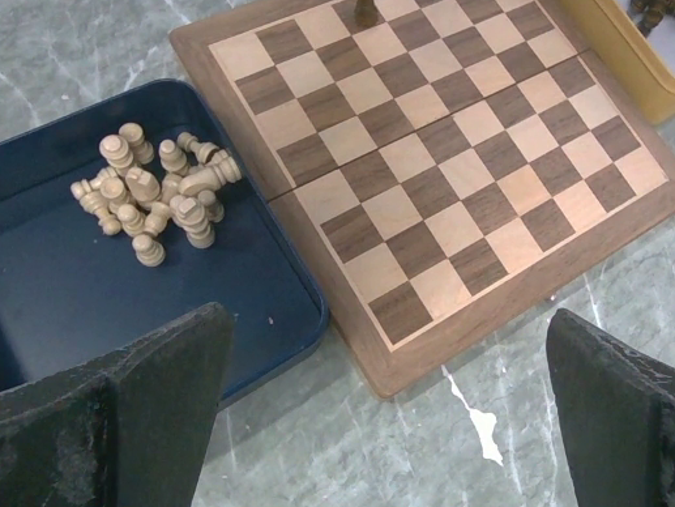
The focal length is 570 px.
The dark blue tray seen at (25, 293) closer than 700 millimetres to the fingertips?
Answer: yes
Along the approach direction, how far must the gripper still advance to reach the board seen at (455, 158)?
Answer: roughly 8.6 inches
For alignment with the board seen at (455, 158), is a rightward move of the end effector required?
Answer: yes
